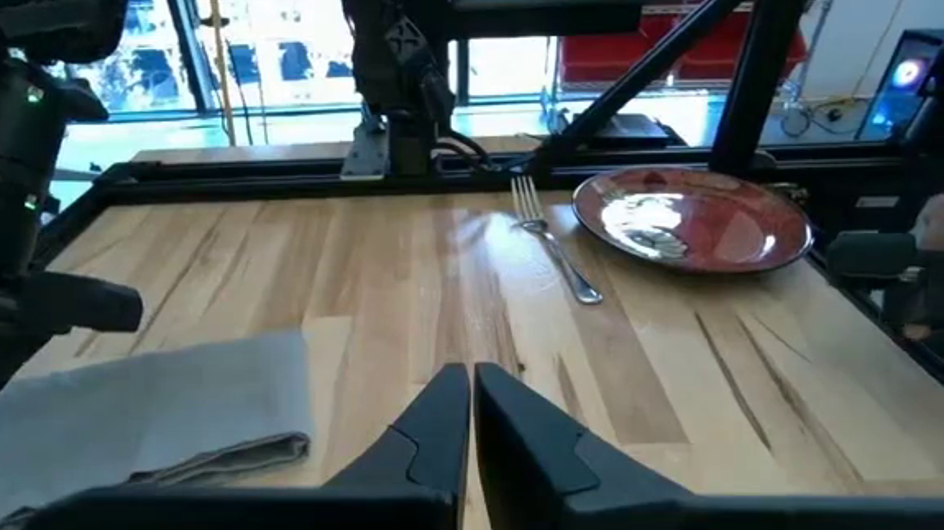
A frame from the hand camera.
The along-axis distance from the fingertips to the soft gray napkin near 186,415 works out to 21.9 cm.
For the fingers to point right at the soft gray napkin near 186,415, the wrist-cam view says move down.
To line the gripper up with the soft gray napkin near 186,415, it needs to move 17.5 cm left.
